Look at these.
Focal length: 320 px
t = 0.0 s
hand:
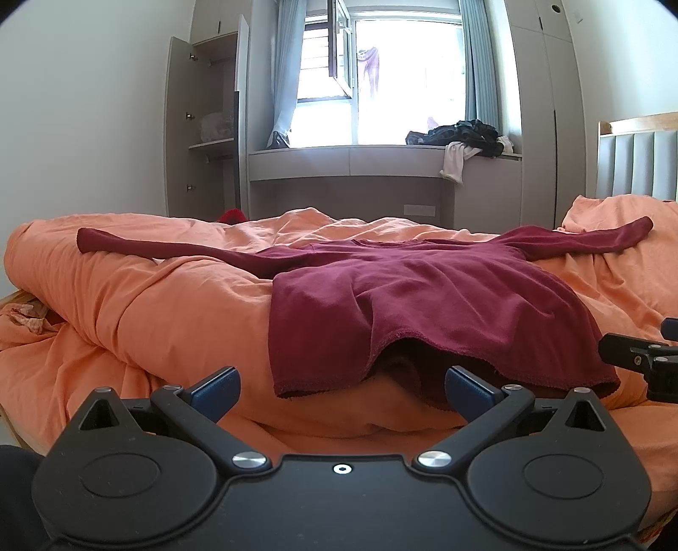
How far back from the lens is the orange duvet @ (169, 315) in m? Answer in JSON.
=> {"result_m": 0.31}
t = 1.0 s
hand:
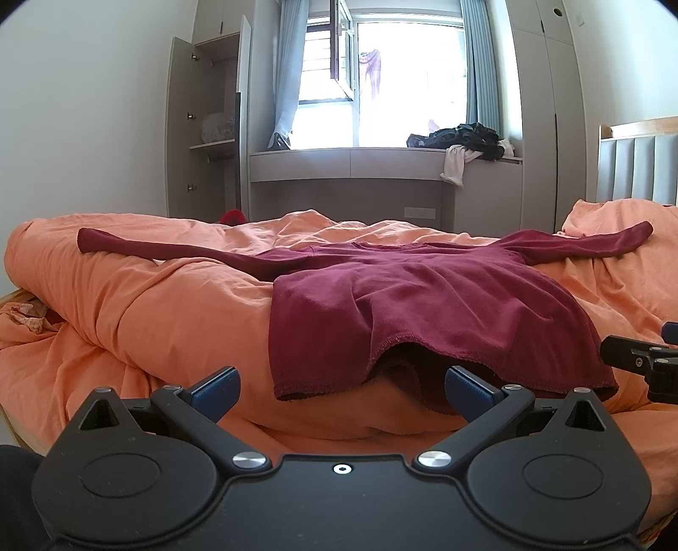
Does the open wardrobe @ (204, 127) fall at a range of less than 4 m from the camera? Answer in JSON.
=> {"result": true}
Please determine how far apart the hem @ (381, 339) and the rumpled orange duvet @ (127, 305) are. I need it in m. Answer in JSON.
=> {"result_m": 0.32}
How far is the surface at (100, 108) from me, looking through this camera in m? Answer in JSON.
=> {"result_m": 1.13}
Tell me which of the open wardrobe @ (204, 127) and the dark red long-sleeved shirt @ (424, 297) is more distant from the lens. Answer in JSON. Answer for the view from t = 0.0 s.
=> {"result": "open wardrobe"}
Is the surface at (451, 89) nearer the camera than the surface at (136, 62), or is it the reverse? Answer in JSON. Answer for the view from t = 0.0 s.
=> {"result": "surface at (136, 62)"}
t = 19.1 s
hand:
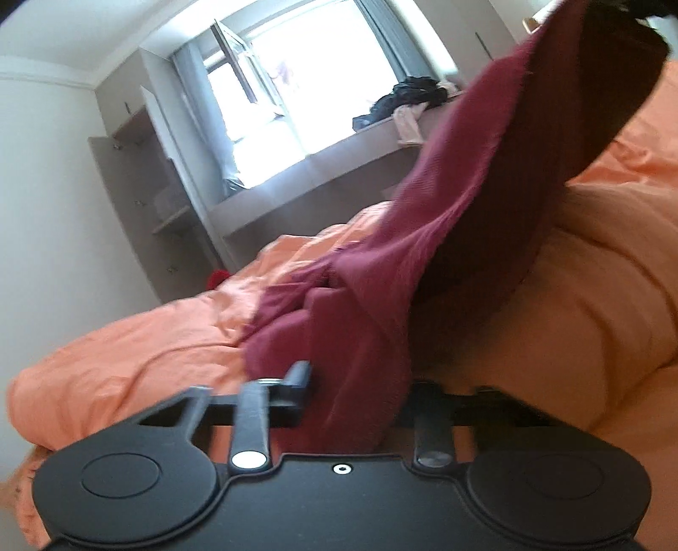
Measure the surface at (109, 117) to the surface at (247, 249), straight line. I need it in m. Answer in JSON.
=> {"result_m": 1.63}
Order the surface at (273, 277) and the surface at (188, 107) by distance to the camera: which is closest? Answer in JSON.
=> {"result": "surface at (273, 277)"}
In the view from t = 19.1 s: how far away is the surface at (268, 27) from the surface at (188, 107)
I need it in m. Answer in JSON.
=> {"result_m": 0.98}
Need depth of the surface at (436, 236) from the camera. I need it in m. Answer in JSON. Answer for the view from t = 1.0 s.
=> {"result_m": 0.76}
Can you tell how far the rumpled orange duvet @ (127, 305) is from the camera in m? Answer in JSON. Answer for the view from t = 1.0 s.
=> {"result_m": 0.33}
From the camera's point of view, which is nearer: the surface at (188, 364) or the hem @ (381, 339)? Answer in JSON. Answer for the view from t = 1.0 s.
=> {"result": "hem @ (381, 339)"}
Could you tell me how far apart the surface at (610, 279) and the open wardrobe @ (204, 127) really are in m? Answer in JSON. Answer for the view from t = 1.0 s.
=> {"result_m": 2.57}
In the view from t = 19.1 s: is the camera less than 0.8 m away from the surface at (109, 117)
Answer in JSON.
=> {"result": false}
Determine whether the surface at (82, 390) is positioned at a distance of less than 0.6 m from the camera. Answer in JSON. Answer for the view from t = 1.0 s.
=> {"result": true}
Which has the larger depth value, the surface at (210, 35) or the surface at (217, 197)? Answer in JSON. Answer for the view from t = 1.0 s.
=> {"result": "surface at (217, 197)"}
